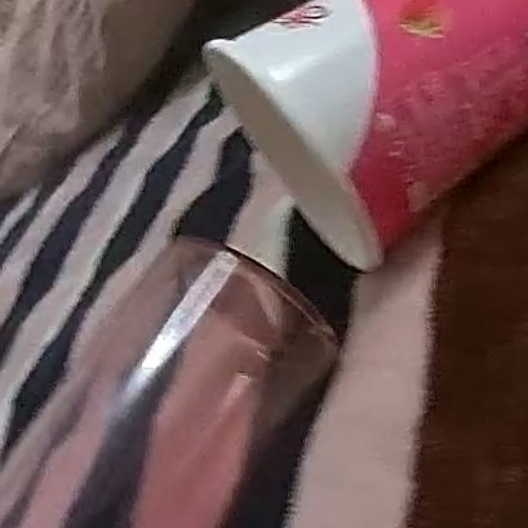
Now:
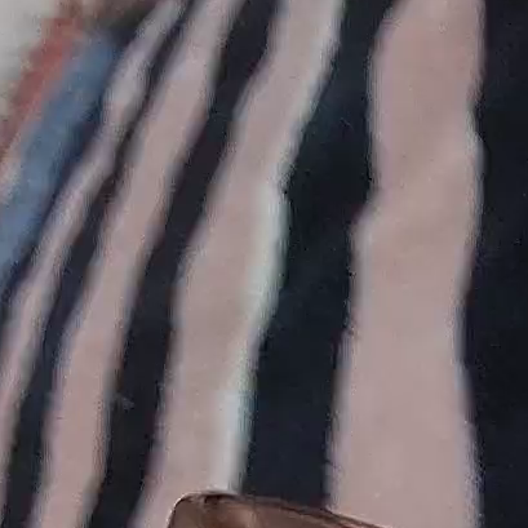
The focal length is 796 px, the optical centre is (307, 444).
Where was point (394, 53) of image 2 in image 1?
[105, 306]
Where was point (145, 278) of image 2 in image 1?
out of view
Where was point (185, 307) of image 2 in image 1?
out of view
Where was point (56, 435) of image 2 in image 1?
out of view
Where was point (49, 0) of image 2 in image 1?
out of view
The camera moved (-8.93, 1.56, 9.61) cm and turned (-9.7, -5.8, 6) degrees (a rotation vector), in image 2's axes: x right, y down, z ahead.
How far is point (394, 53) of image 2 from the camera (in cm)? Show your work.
In image 1: (105, 306)
Lens distortion: too large to triangulate
Estimated depth ≈ 22.6 cm
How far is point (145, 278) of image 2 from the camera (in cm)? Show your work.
In image 1: out of view, so can't triangulate
Estimated depth ≈ 27.4 cm
